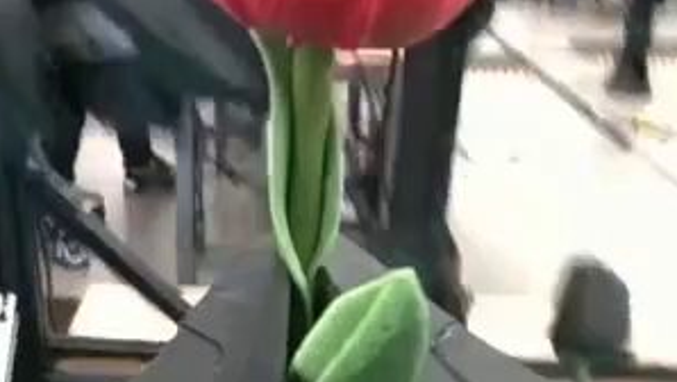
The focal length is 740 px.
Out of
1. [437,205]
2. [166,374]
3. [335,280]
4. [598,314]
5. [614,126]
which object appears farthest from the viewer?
[614,126]

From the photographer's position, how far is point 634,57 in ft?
15.855

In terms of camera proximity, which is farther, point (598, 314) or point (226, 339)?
point (598, 314)

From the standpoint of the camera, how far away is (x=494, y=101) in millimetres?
4687

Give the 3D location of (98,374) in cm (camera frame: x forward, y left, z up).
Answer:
(71.0, 23.9, -18.2)

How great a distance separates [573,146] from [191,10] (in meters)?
4.002

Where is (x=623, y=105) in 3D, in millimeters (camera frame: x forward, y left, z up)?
(4592, -1630, 510)

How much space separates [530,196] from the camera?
344.5 cm

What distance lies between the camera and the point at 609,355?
345mm

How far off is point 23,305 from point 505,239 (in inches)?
101.71

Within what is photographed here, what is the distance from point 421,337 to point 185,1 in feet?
0.505

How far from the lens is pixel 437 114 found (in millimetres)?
592

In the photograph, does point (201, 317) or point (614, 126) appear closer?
point (201, 317)

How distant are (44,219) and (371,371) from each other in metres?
0.646

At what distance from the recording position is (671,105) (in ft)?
15.221

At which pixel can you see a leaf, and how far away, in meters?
(362,353), 0.068 meters

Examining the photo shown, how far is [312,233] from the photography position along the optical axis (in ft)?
0.310

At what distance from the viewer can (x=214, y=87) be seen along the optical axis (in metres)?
0.206
